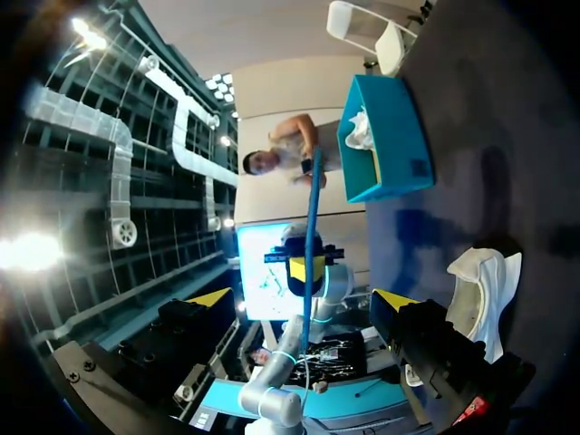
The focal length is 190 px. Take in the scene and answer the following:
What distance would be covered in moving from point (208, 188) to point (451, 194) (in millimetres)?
5620

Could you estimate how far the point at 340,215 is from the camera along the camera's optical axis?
2013mm

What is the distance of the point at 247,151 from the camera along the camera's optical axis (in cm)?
225.2

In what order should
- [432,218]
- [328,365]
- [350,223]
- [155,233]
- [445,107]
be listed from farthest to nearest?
[155,233] > [350,223] > [328,365] > [432,218] > [445,107]

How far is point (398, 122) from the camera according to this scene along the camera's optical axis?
1.154 feet

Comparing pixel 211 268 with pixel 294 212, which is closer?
pixel 294 212

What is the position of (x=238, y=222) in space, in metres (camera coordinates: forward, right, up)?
(2.035, -0.712, 0.006)

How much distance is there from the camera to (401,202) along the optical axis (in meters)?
0.540

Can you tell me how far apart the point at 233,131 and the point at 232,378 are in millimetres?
8094

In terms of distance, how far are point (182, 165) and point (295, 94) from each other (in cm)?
338.5

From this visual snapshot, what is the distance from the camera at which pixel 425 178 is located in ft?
1.153

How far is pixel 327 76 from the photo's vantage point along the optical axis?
189.7cm

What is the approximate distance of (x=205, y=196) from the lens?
494.8 cm

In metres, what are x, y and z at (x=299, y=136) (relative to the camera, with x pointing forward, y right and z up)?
(1.220, -0.025, 0.596)

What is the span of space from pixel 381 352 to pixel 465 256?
1386 mm

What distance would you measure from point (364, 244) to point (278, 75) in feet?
7.586

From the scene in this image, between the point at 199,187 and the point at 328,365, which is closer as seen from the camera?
the point at 328,365

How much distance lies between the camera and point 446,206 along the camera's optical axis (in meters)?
0.319

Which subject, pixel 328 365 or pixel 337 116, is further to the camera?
pixel 337 116

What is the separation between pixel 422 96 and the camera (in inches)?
11.87

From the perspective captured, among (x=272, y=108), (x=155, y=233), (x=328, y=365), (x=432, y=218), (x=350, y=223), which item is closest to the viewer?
(x=432, y=218)

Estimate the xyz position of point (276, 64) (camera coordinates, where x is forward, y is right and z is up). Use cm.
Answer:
(172.5, -32.1, 193.5)

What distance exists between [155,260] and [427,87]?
4.993 meters
